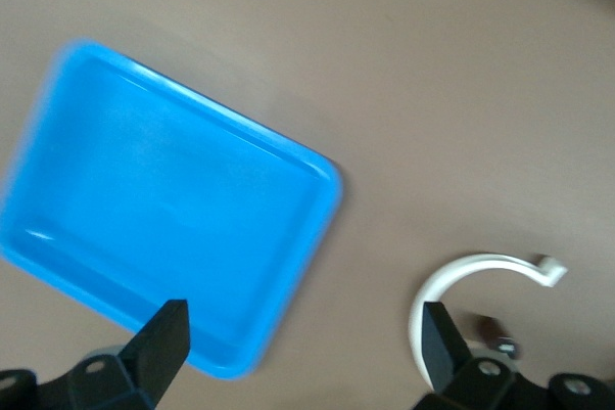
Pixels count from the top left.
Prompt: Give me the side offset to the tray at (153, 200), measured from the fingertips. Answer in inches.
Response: Left: 7.4 inches.

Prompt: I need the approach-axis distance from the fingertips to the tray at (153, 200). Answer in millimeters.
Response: 280 millimeters.

